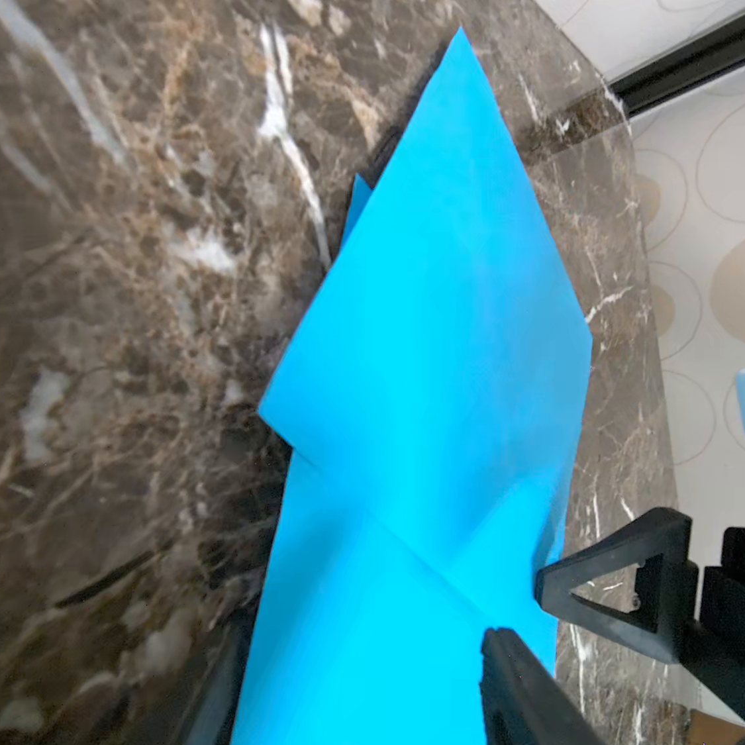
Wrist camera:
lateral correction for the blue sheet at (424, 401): right
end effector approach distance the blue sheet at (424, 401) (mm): 76
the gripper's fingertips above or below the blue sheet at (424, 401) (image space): below
